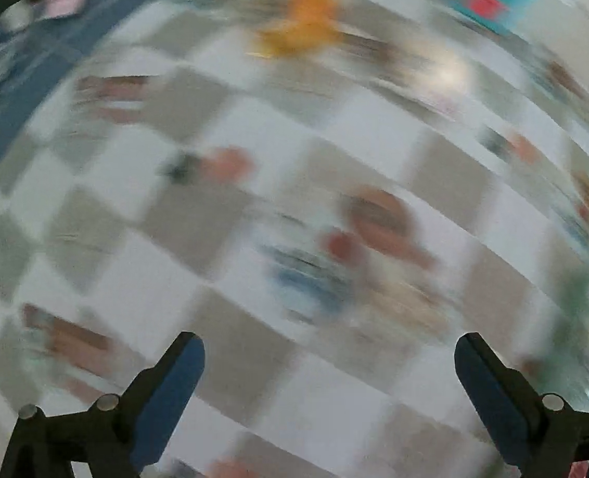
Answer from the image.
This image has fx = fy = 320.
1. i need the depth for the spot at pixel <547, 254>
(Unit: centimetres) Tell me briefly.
20.1 cm from the camera.
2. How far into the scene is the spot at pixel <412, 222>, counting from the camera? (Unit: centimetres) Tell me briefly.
It's about 20.2 cm away.
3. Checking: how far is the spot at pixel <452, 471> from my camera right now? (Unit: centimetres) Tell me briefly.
15.9 cm.
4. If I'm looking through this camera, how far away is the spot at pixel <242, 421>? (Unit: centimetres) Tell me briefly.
That's 16.7 cm.
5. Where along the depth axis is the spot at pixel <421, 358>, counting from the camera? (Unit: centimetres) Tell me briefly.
It's 18.1 cm away.
